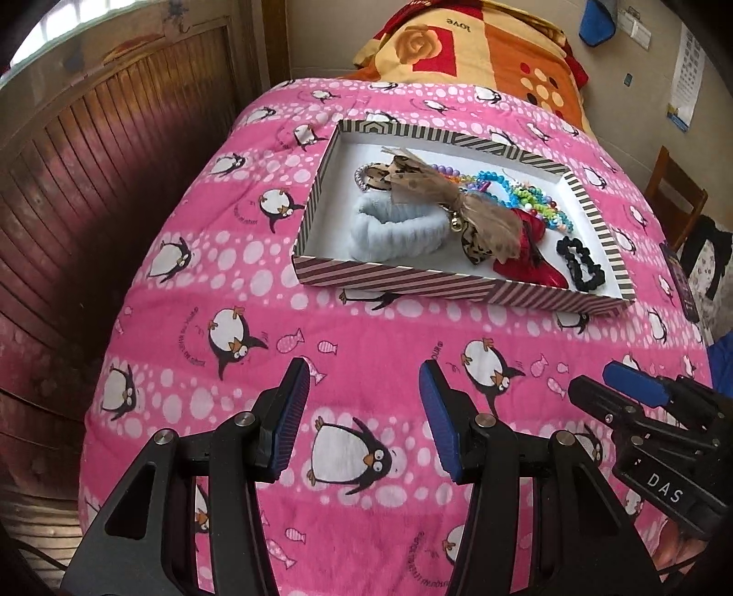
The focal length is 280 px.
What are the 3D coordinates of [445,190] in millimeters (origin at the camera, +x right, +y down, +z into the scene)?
(61, -80, 190)

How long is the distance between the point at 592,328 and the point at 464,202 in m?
0.184

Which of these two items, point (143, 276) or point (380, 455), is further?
point (143, 276)

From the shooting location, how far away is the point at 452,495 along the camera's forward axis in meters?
0.147

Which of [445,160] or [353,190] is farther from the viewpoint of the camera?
[445,160]

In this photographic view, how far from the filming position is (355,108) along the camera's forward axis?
0.371 meters

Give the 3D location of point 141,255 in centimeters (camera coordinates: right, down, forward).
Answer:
(-35.3, -7.2, 34.6)

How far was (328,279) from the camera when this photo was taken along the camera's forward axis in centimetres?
20.7

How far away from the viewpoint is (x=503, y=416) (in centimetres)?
17.3

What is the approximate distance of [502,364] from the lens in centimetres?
19.4

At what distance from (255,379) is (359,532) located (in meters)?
0.125

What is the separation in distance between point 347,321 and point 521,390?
144 millimetres

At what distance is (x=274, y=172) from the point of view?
28.9 centimetres

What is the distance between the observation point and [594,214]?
0.830ft

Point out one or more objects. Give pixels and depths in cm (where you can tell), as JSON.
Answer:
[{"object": "silvery ring", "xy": [366, 176]}, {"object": "small bell-like charm", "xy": [453, 223], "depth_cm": 20.3}]

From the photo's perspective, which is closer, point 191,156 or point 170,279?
point 170,279

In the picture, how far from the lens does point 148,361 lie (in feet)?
0.580

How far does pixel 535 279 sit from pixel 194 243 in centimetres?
31.7
